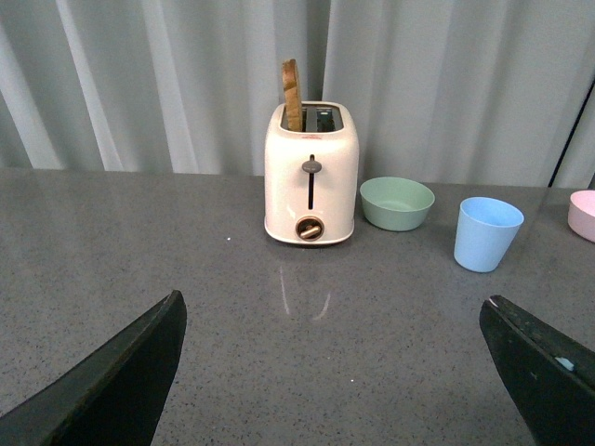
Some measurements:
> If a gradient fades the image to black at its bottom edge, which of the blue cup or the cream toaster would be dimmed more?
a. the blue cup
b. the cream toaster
a
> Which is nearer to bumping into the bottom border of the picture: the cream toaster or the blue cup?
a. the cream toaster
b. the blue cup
b
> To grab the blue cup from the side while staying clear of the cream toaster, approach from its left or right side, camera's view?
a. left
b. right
b
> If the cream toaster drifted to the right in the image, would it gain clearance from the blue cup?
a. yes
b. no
b
